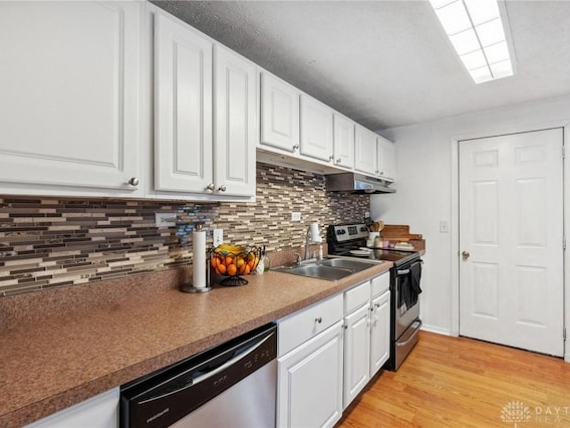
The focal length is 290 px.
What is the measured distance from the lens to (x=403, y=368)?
2403 mm

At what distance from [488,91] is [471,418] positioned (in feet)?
7.97

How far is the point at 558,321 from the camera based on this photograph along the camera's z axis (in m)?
2.55

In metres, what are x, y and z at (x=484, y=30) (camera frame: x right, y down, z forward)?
(1.09, -1.00, 1.59)

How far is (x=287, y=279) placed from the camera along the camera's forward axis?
5.65 ft

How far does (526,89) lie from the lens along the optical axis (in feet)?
7.80

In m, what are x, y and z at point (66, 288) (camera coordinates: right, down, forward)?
(-0.86, 0.29, 1.17)

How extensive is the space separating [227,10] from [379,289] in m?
1.97

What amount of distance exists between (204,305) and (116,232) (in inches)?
20.4

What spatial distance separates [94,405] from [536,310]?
3.40m

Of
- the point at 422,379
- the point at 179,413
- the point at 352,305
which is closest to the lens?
the point at 179,413

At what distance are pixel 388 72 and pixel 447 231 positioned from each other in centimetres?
185

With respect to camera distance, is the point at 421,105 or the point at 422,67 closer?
the point at 422,67

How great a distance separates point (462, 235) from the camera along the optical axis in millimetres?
3021

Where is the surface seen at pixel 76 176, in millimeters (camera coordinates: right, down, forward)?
(-669, -121, 961)

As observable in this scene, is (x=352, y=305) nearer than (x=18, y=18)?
No

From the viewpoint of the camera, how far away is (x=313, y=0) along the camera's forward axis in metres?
1.37

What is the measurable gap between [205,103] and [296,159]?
0.80 metres

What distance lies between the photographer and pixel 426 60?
190 centimetres

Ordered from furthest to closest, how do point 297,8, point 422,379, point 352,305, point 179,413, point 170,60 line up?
1. point 422,379
2. point 352,305
3. point 297,8
4. point 170,60
5. point 179,413

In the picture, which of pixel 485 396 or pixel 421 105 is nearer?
pixel 485 396

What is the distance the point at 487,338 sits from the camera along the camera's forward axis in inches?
113

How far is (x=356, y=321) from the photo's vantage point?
1851mm
